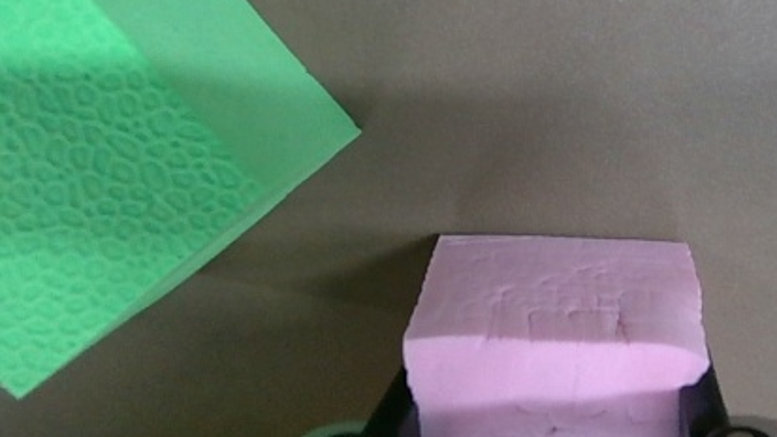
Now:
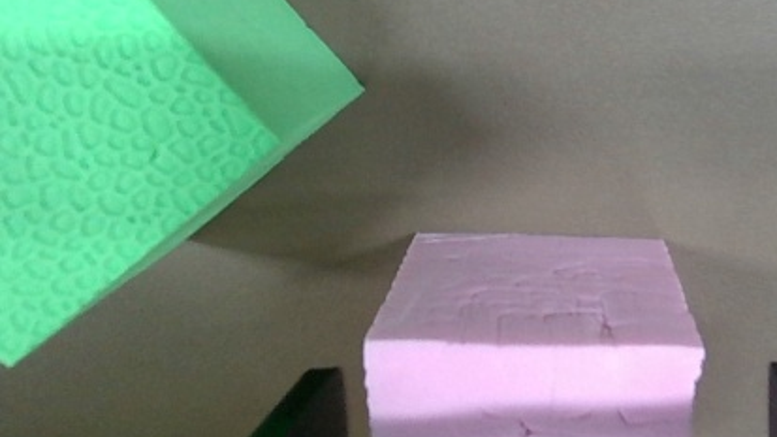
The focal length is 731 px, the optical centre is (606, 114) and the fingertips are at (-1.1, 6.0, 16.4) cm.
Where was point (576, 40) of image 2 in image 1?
[564, 83]
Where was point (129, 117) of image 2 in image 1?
[129, 170]
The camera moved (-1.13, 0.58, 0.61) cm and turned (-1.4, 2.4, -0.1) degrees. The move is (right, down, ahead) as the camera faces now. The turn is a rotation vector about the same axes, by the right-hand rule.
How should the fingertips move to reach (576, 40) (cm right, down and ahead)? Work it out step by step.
In image 1: (564, 83)
Lens distortion: small
With the camera's turn undone = (564, 83) rotated by (1.4, -2.4, 0.1) degrees = (533, 65)
Parallax in x = 533 - 576 = -43 px
Pixels from centre = 533 - 606 = -73 px
Depth = (focal length · move right - pixels from centre · move ahead) / parallax = (731 · (-1.13) - (-73) · 0.61) / (-43) = (-826.03 - (-44.53)) / (-43) = -781.5 / (-43) = 18.2 cm
Right of the camera = (x - centre x) · depth / focal length = (576 - 606) · 18.2 / 731 = -0.7 cm
Down from the camera = (y - centre y) · depth / focal length = (40 - 114) · 18.2 / 731 = -1.8 cm
Offset = (right, down, depth) - fingertips = (-0.7, -1.8, 18.2) - (-1.1, 6.0, 16.4) = (0.4, -7.8, 1.8) cm
Between the fingers? no
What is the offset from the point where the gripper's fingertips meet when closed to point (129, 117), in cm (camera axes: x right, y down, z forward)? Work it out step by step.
In image 1: (129, 170)
Lens distortion: small
With the camera's turn undone = (129, 170) rotated by (1.4, -2.4, 0.1) degrees = (85, 153)
Parallax in x = 85 - 129 = -44 px
Pixels from centre = 85 - 606 = -521 px
Depth = (focal length · move right - pixels from centre · move ahead) / parallax = (731 · (-1.13) - (-521) · 0.61) / (-44) = (-826.03 - (-317.81)) / (-44) = -508.22 / (-44) = 11.6 cm
Right of the camera = (x - centre x) · depth / focal length = (129 - 606) · 11.6 / 731 = -7.6 cm
Down from the camera = (y - centre y) · depth / focal length = (117 - 114) · 11.6 / 731 = 0.0 cm
Offset = (right, down, depth) - fingertips = (-7.6, 0.0, 11.6) - (-1.1, 6.0, 16.4) = (-6.5, -6.0, -4.8) cm
Between the fingers? no
